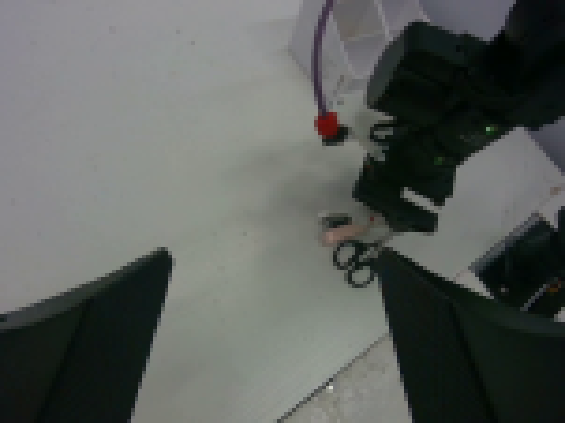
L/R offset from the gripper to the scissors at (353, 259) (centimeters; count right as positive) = 9
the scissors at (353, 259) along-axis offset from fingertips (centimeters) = 17
